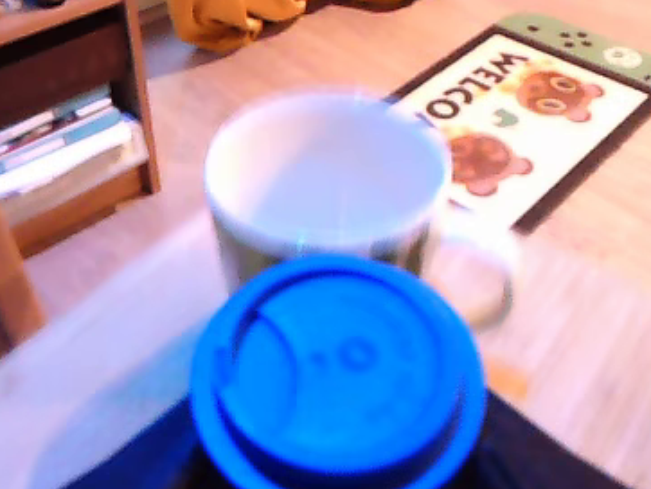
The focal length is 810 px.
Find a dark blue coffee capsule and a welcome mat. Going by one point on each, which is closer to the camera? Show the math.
Dark blue coffee capsule: pixel (338, 382), depth ≈ 9.7 cm
Welcome mat: pixel (520, 105), depth ≈ 173.6 cm
Comparison: 9.7 < 173.6
Closer to the camera: dark blue coffee capsule
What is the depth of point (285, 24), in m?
1.998
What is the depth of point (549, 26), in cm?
201.3
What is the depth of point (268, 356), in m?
0.100
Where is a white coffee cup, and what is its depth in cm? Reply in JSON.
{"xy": [324, 184], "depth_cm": 31.9}
